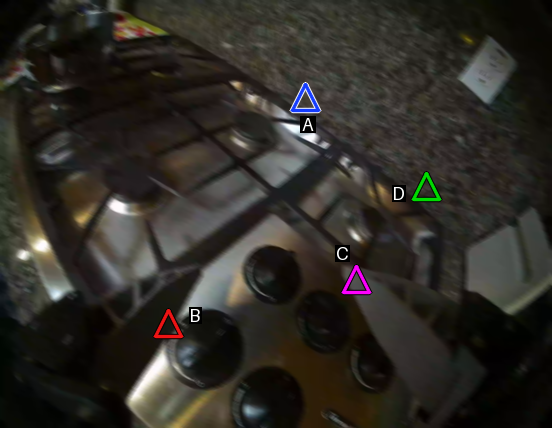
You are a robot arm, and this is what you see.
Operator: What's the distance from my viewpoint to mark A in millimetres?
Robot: 491
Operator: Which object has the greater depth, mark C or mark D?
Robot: mark D
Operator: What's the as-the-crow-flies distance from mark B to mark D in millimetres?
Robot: 525
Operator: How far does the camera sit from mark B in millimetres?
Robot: 80
